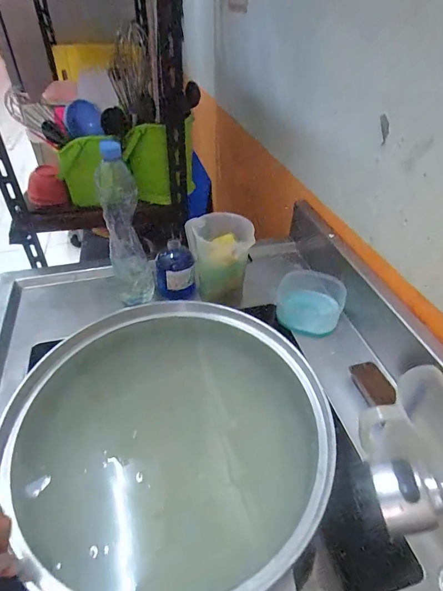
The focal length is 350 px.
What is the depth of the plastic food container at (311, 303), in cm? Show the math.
Edge pixels: (275, 302), (345, 302)
Actual size ≈ 14.6 cm
Size in pixels = 345 - 275 = 70 px
Depth = focal length * actual size / size in pixels = 350 * 14.6 / 70 = 73.0 cm
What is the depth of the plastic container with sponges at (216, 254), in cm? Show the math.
Edge pixels: (219, 212), (220, 304)
Actual size ≈ 19.4 cm
Size in pixels = sqrt((220 - 219)^2 + (304 - 212)^2) = 92 px
Depth = focal length * actual size / size in pixels = 350 * 19.4 / 92 = 73.8 cm
